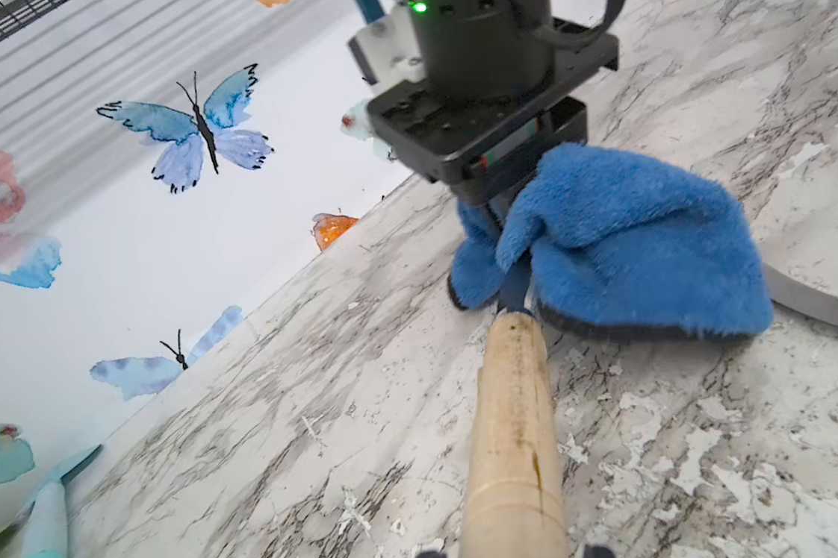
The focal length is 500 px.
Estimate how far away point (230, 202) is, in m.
0.51
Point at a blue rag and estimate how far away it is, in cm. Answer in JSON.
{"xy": [633, 231], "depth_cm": 20.6}
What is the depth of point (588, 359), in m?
0.25
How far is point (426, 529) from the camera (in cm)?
22.7
